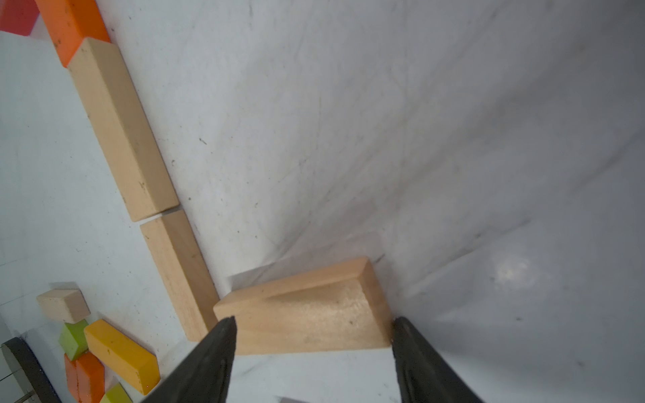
Give the horizontal offset in the image from the fingertips to the body block at pixel (306, 311). [cm] Tell me briefly.
About 0.4 cm to the left.
